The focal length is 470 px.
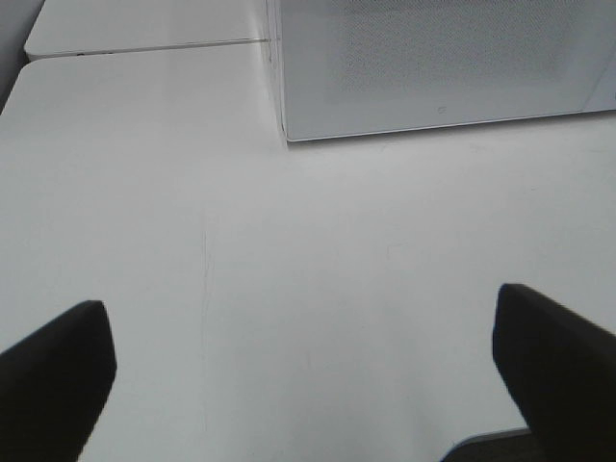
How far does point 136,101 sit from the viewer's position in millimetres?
596

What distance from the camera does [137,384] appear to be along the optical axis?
0.355 m

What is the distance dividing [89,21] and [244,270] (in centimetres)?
54.6

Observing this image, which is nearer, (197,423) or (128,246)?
(197,423)

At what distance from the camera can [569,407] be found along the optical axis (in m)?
0.093

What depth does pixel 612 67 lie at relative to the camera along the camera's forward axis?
484mm

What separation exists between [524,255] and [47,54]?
666mm

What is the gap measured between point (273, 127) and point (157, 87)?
0.178m

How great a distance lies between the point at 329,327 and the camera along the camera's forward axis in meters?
0.380

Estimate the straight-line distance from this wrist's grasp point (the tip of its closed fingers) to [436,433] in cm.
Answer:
25.3

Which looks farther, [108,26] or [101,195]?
[108,26]

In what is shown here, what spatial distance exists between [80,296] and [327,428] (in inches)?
9.24

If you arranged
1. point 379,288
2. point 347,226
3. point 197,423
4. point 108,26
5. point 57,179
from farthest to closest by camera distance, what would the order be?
point 108,26, point 57,179, point 347,226, point 379,288, point 197,423

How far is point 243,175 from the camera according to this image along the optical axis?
1.645 ft

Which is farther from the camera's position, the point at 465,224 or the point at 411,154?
the point at 411,154

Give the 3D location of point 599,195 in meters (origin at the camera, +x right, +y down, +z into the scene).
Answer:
(0.282, -0.014, 0.462)

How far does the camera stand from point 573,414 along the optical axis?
9.2cm

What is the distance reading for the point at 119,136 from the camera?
0.553 metres

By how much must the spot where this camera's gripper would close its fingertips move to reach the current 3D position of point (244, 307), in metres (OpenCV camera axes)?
(-0.051, 0.049, 0.274)

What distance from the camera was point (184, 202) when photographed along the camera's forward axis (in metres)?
0.478

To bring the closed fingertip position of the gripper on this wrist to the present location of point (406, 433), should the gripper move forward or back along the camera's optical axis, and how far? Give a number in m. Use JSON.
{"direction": "forward", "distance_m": 0.205}

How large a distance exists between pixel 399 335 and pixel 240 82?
1.289 ft

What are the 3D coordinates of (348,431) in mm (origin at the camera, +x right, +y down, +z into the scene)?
(29, 152, 328)

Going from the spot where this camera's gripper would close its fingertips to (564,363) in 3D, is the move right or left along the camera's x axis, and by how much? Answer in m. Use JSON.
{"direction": "right", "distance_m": 0.051}

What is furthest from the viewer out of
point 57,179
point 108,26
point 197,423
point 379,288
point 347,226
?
point 108,26

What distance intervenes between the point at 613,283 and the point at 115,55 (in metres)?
0.652

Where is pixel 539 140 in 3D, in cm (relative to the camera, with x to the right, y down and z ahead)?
(25.2, -7.6, 51.8)
